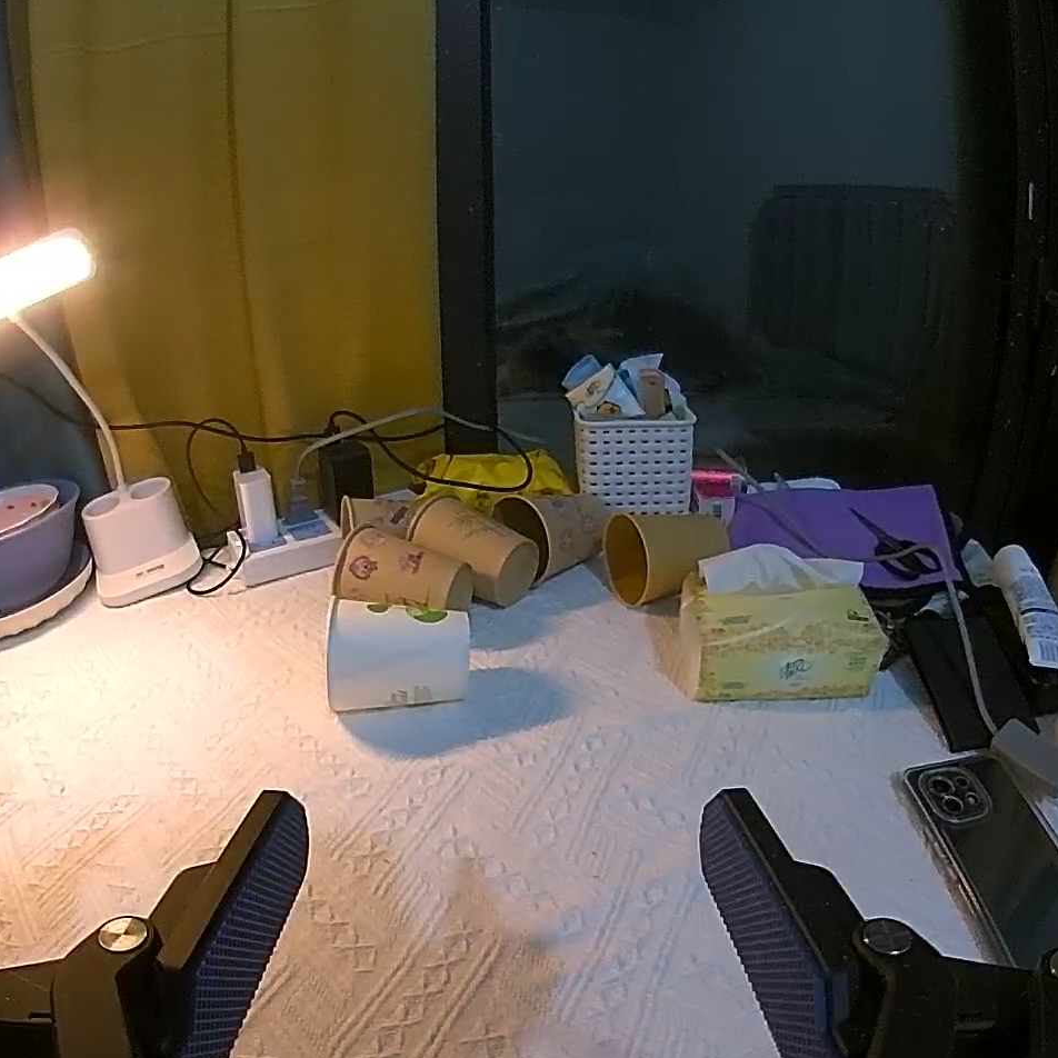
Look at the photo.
gripper opening for the white paper cup at x=386, y=654: 3.2 in
depth at the white basket at x=632, y=462: 21.8 in
the tissue pack at x=756, y=644 camera range: 14.9 in
